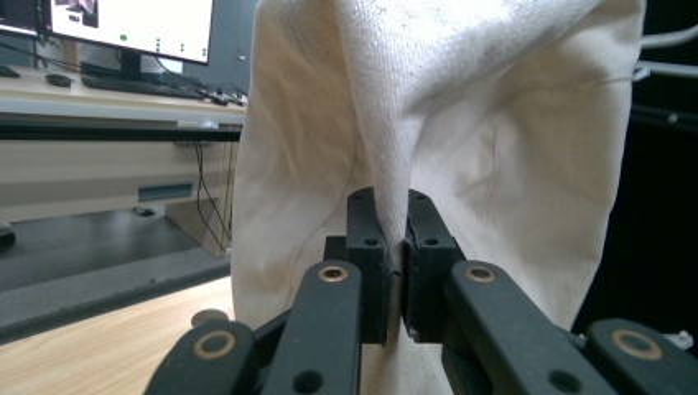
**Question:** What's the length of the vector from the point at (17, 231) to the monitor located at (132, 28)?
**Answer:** 3.4ft

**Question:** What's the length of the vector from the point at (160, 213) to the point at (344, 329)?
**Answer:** 7.4ft

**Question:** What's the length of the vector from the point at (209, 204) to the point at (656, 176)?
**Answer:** 5.3ft

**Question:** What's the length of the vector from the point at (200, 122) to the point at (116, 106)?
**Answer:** 0.9ft

